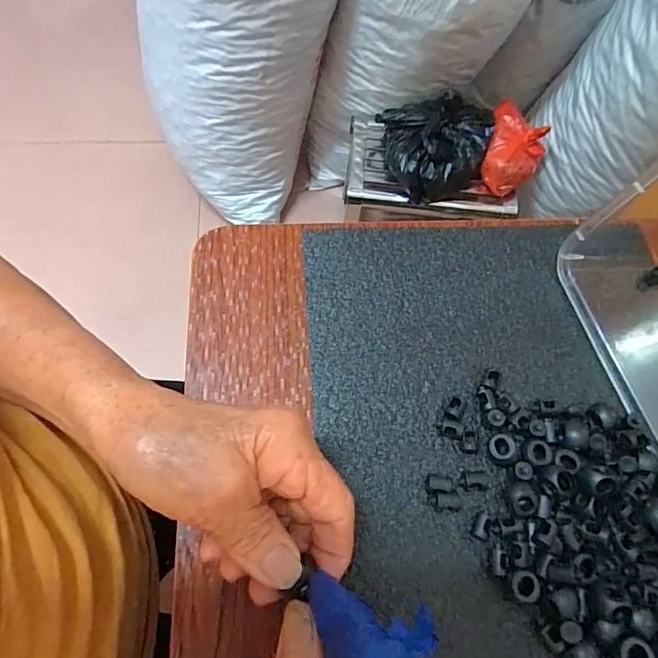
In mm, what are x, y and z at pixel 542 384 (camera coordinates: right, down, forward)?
(132, 34, 286)

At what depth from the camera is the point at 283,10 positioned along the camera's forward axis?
0.673 meters

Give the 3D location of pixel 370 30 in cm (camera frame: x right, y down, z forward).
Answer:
(6.6, -47.2, 73.4)

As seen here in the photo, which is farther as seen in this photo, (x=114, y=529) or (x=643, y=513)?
(x=114, y=529)

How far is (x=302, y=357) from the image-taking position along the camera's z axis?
0.969 feet

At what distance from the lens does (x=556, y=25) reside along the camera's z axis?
776 mm

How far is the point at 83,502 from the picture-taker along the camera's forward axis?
0.272 meters

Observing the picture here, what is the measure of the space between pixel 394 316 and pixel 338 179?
774 millimetres

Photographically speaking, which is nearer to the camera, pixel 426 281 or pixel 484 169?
pixel 426 281

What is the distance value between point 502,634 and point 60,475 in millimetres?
253

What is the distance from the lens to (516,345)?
0.297 m

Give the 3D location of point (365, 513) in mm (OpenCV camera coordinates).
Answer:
(20, 99, 248)

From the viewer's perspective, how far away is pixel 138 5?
0.723m

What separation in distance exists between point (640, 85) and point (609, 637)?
2.143ft

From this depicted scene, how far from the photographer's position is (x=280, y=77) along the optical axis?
752 millimetres

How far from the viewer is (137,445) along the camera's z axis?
17.9cm

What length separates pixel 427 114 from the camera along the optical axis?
29.03 inches

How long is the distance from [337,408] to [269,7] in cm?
64.4

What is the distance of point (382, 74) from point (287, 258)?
0.625 m

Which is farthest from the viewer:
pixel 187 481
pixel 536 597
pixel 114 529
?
pixel 114 529

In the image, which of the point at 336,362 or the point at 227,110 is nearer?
the point at 336,362

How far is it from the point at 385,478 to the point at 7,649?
19.4 centimetres

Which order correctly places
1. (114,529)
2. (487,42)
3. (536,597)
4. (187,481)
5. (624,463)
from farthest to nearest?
(487,42), (114,529), (624,463), (536,597), (187,481)
